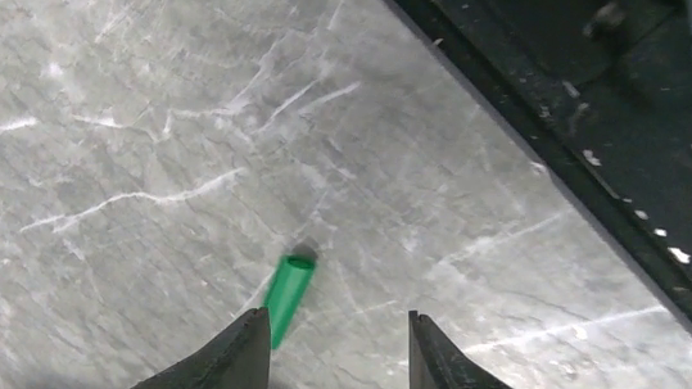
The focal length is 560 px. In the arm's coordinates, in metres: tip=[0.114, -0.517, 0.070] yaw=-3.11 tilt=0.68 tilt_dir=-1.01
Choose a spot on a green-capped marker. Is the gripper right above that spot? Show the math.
Green-capped marker: pixel (294, 272)
Going straight down, the gripper lands at: (404, 266)
Offset right in the picture ≈ -0.039 m
Offset up in the picture ≈ -0.005 m
Picture right, in the arm's axes = (cos(yaw), sin(yaw)) = (cos(-3.11), sin(-3.11)) = (-1.000, -0.032)
Picture up, in the arm's axes = (-sin(yaw), cos(yaw)) = (0.032, -1.000)
Move = offset right * picture right + offset up * picture up = -0.039 * (-1.000, -0.032) + (-0.005) * (0.032, -1.000) = (0.039, 0.006) m
Goal = tip + move = (0.114, -0.517) + (0.039, 0.006) = (0.153, -0.511) m
Length of the move = sqrt(0.039^2 + 0.006^2) = 0.039 m
Lined up (within 0.02 m)? 0.039 >= 0.02, so no
